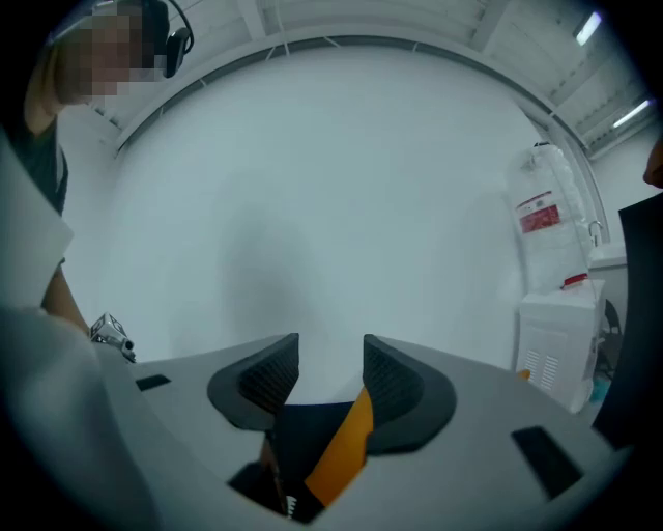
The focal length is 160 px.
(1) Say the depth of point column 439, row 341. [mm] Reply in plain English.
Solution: Point column 439, row 341 appears at a camera distance of 370 millimetres.
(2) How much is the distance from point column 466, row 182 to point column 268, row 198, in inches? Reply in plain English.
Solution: The distance from point column 466, row 182 to point column 268, row 198 is 26.6 inches.
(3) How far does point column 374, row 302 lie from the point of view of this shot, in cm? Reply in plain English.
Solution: The range from the camera to point column 374, row 302 is 39.7 centimetres.
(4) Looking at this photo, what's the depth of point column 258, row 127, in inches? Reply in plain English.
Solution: The range from the camera to point column 258, row 127 is 19.6 inches.
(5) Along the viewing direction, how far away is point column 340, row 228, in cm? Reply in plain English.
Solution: Point column 340, row 228 is at a depth of 42.4 centimetres.
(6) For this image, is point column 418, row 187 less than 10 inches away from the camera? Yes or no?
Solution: no
